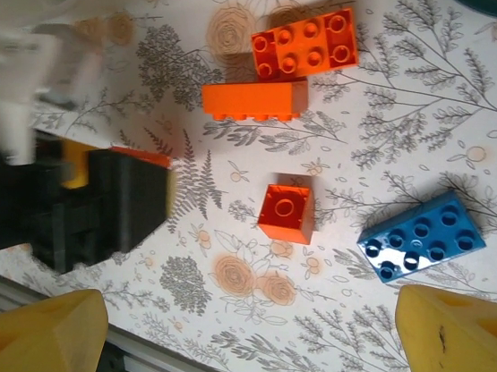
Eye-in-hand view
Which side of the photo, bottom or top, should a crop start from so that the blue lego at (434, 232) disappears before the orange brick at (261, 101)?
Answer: Bottom.
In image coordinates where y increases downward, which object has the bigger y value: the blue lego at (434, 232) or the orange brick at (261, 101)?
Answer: The blue lego.
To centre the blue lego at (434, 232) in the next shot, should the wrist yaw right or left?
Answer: Right.
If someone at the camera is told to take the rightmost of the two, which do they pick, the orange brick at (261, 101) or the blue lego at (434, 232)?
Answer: The blue lego.
